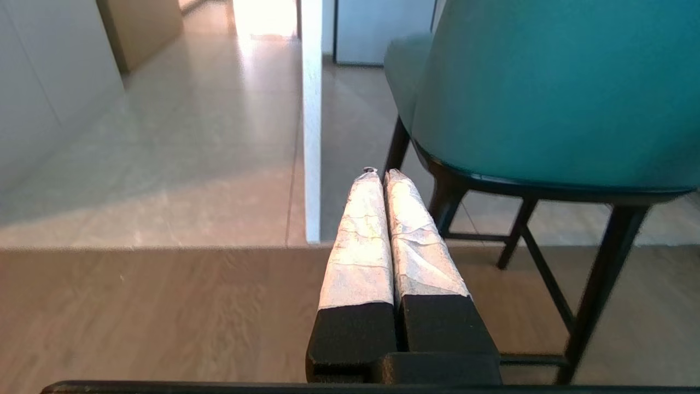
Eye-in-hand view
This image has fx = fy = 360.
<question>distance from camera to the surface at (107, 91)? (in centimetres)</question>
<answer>about 167.6 cm</answer>
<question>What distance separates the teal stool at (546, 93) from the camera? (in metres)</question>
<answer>about 0.306 m</answer>
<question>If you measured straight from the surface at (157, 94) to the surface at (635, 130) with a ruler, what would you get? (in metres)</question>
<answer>about 2.019 m</answer>
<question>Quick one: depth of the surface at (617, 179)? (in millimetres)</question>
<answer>about 378 mm</answer>
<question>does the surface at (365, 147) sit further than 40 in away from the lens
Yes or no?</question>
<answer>yes</answer>
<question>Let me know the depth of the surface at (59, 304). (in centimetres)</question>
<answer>about 83.6 cm</answer>
